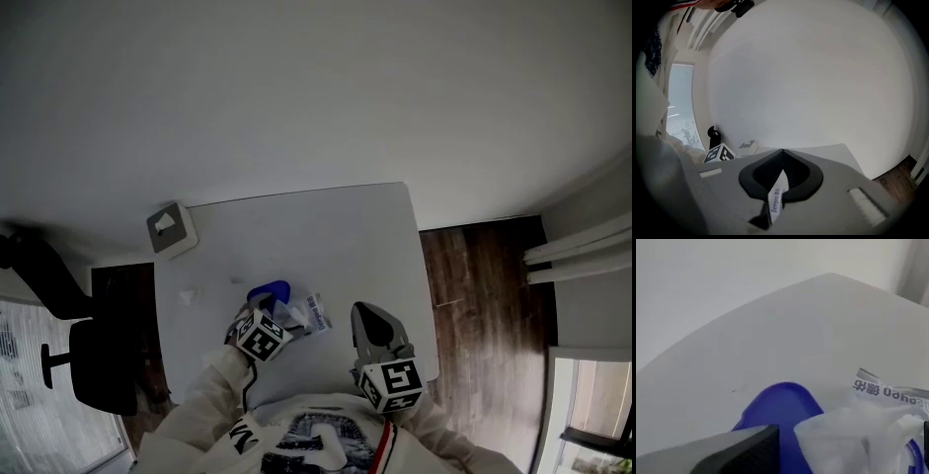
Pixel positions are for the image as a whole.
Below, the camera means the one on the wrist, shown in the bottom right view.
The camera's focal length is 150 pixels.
**Question:** How much more remote from the camera is the spot at (766, 316) than the pack at (895, 393)?
A) 17 cm
B) 30 cm
**Answer:** A

**Question:** How much more remote from the camera is the spot at (921, 257) than the spot at (796, 296)?
A) 112 cm
B) 50 cm
C) 75 cm
D) 33 cm
**Answer:** B

**Question:** How much more remote from the camera is the spot at (914, 287) than the spot at (768, 384)?
A) 448 cm
B) 148 cm
C) 258 cm
D) 85 cm
**Answer:** D

**Question:** How much more remote from the camera is the spot at (914, 348) than the spot at (881, 388)?
A) 3 cm
B) 6 cm
**Answer:** B

**Question:** Kindly provide the distance between the spot at (766, 316) and the pack at (895, 393).
A) 16 cm
B) 25 cm
**Answer:** B

**Question:** how far away is the spot at (881, 388) from the spot at (921, 257)
A) 509 cm
B) 238 cm
C) 348 cm
D) 163 cm
**Answer:** D

**Question:** In three-dimensional space, how far apart are the spot at (796, 296) and the spot at (914, 287)?
A) 547 cm
B) 83 cm
C) 156 cm
D) 292 cm
**Answer:** C

